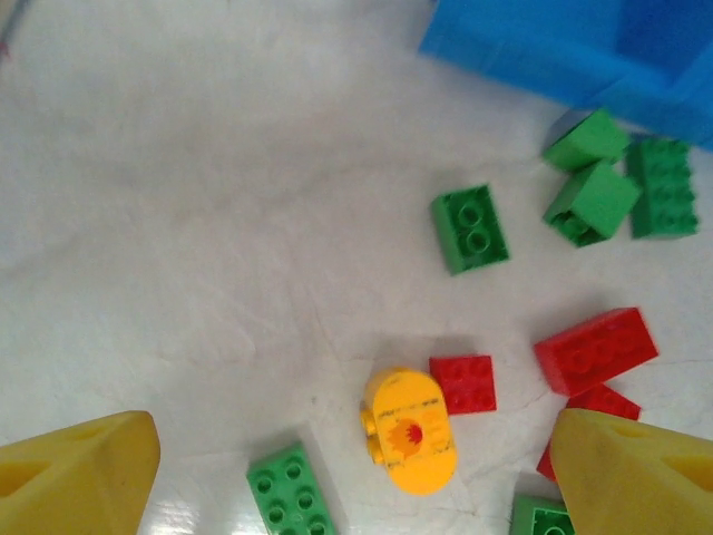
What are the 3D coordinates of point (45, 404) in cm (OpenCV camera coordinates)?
(-16.5, 7.3, 23.4)

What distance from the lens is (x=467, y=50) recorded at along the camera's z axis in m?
0.253

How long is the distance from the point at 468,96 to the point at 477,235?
0.332 feet

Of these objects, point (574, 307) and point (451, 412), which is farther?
point (574, 307)

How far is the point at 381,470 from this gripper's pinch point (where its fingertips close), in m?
0.179

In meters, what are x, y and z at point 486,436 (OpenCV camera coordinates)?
(0.082, 0.100, 0.261)

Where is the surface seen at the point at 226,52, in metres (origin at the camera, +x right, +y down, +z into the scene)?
(-0.078, -0.136, 0.274)

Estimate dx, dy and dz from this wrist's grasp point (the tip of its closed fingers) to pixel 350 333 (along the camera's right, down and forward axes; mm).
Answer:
(-1, 3, 167)

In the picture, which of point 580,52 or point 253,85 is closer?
point 580,52

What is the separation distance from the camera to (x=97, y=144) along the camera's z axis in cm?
25.6

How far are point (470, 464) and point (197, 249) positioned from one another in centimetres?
20.5

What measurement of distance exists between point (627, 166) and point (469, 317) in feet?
0.503

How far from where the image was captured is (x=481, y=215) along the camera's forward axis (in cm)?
25.8

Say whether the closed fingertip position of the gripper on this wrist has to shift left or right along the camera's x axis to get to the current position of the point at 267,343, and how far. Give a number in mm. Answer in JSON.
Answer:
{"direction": "left", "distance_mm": 48}

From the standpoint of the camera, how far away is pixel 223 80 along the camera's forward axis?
0.889ft

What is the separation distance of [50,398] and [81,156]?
137 millimetres

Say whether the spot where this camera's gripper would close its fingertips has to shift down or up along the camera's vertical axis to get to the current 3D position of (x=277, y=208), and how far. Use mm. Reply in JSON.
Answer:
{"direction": "up", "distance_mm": 71}

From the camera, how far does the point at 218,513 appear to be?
0.237m

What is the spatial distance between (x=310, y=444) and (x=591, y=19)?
34.2 centimetres

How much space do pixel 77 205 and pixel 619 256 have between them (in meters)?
0.340

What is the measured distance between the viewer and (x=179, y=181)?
0.259 m

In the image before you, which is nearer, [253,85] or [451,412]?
[451,412]

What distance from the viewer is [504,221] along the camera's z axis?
0.924 ft

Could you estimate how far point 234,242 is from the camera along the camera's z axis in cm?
25.8

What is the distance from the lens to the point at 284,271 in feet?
0.852
